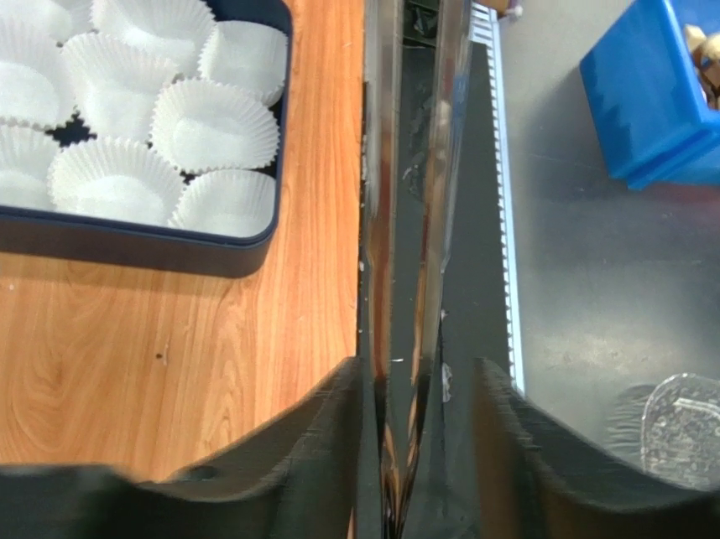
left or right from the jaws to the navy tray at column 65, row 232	left
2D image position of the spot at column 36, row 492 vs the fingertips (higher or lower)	lower
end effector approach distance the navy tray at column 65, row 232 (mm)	130
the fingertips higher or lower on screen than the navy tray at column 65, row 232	lower
